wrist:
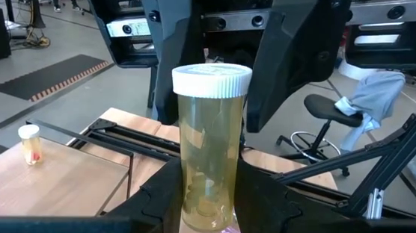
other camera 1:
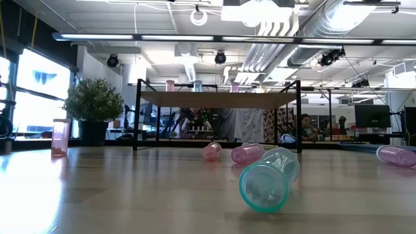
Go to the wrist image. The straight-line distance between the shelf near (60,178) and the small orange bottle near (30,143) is seven centimetres.
